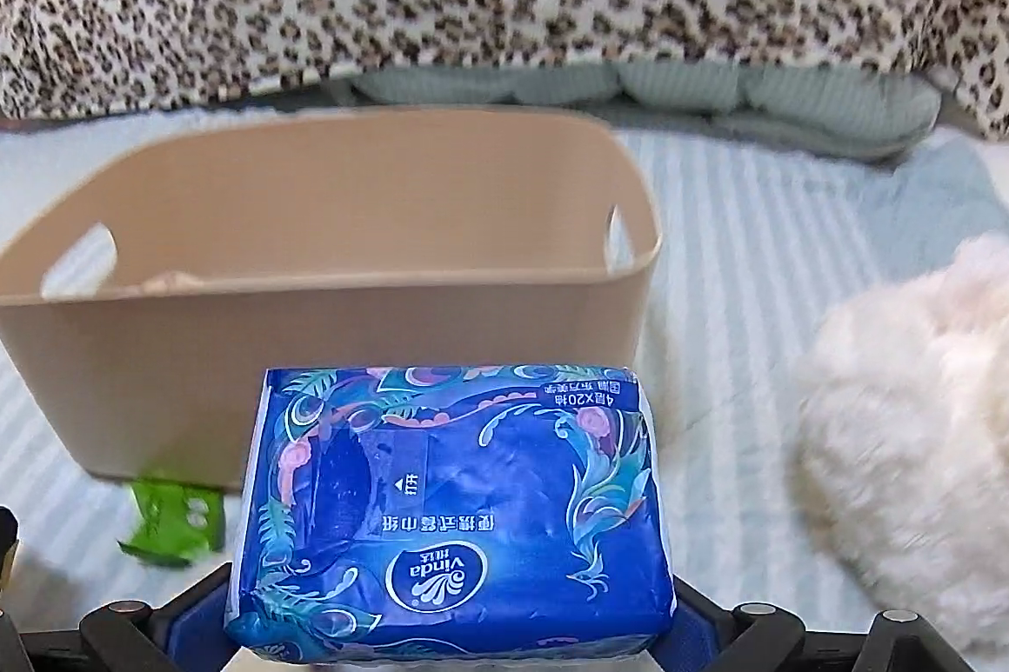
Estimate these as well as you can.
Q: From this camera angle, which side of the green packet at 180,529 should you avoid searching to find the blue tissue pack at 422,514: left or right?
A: left
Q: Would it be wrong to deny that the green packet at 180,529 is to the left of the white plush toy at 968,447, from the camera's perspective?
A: yes
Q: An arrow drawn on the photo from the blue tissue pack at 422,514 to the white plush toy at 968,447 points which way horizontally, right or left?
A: right
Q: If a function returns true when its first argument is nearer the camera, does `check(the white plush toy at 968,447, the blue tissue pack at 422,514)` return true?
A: no
